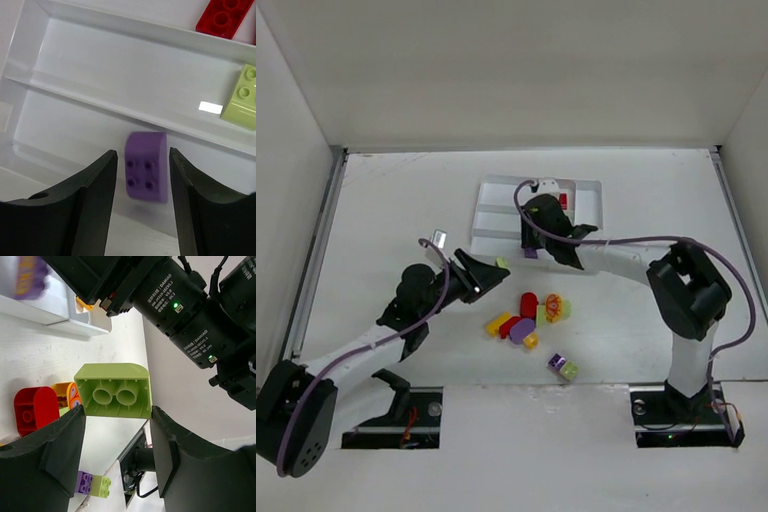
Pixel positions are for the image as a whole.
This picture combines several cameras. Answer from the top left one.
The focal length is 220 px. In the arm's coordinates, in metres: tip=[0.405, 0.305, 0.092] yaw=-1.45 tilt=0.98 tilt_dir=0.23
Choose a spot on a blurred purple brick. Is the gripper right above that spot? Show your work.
Blurred purple brick: pixel (146, 167)
Where the gripper would land: (149, 152)
Gap right in the picture ≈ -0.003 m
Gap up in the picture ≈ -0.012 m
Picture right, in the arm's axes = (cos(yaw), sin(yaw)) = (cos(-1.45), sin(-1.45)) = (0.121, -0.993)
Picture up, in the arm's axes = (-sin(yaw), cos(yaw)) = (0.993, 0.121)
Move = gap right × picture right + gap up × picture up = -0.003 × (0.121, -0.993) + (-0.012) × (0.993, 0.121) = (-0.012, 0.002) m
Target = tip + move = (0.405, 0.305) + (-0.012, 0.002) = (0.393, 0.307) m
Distance to move = √((-0.012)² + 0.002²) = 0.012 m
Lined up (within 0.02 m)? 0.012 < 0.02, so yes
